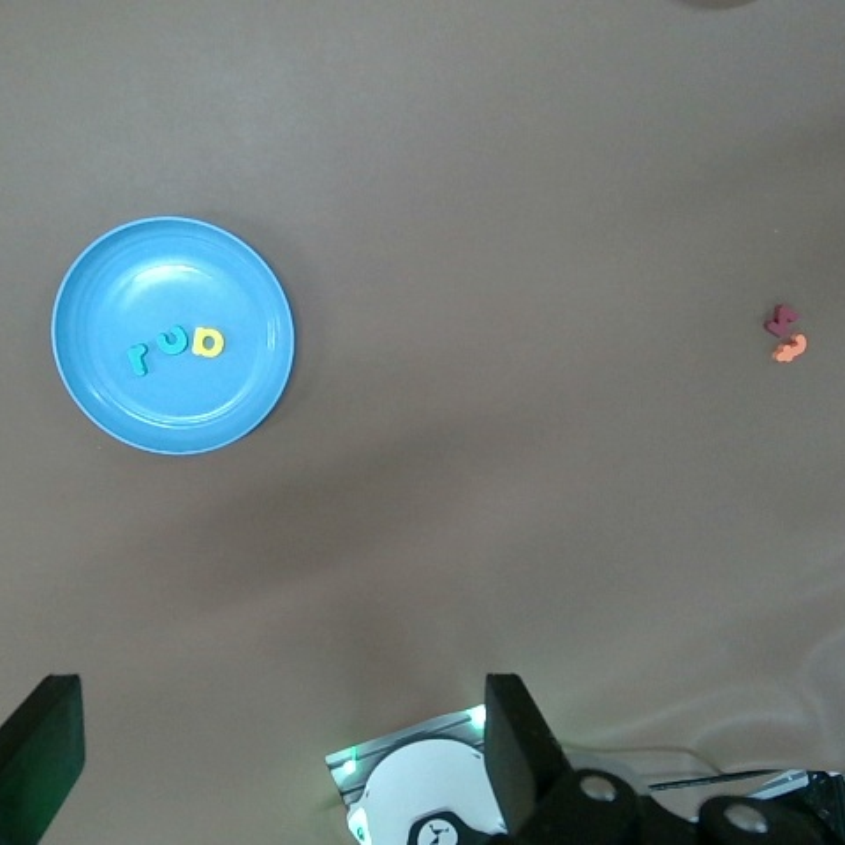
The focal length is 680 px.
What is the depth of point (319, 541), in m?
0.65
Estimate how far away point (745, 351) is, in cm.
63.3
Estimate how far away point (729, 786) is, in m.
0.77
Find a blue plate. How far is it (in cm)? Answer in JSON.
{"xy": [173, 317], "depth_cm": 57.5}
